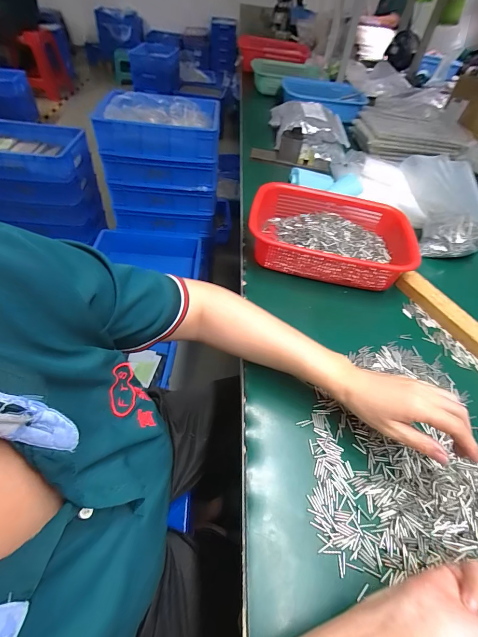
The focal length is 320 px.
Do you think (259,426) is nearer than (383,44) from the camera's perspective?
Yes

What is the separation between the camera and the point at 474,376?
0.464 m

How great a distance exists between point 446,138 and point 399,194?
27.5 cm

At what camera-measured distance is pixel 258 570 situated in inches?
11.47

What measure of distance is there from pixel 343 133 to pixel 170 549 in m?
1.022

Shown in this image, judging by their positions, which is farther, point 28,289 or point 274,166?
point 274,166

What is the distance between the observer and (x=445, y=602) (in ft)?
0.732

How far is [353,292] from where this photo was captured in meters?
0.557

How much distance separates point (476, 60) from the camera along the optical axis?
5.618 feet

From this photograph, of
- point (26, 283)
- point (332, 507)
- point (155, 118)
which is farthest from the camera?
point (155, 118)

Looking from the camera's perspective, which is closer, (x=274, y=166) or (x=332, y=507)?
(x=332, y=507)

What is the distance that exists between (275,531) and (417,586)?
12.6 centimetres

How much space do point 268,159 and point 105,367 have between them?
0.793 meters

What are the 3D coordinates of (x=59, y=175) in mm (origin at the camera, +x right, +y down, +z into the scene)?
(-747, -593, 1317)

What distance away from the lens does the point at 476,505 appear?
1.101 feet

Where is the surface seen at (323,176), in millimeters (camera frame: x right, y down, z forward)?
(212, -353, 788)

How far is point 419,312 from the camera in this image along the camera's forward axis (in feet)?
1.762

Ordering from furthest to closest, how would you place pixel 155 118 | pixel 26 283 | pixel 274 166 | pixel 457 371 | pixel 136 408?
pixel 155 118 → pixel 274 166 → pixel 457 371 → pixel 136 408 → pixel 26 283

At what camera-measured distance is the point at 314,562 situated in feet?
0.985

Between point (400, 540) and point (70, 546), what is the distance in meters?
0.303

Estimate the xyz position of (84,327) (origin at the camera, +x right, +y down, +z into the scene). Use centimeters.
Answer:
(-12.0, 0.7, 24.6)

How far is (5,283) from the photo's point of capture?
0.198 meters

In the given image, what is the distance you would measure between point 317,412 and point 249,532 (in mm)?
156
